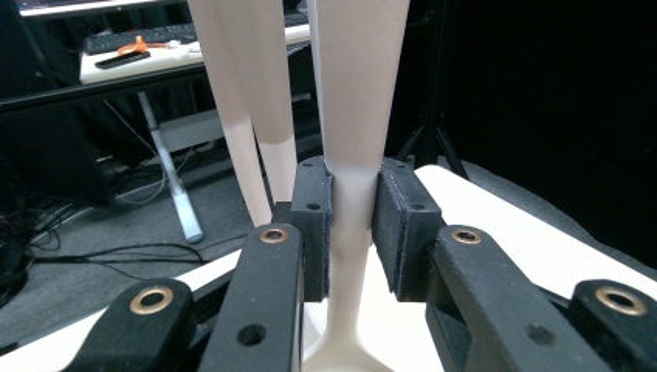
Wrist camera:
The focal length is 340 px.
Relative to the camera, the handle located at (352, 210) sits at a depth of 0.3 feet.
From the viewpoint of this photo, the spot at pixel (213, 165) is 6.3 feet away.
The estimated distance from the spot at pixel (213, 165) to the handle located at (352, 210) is 6.4 feet.
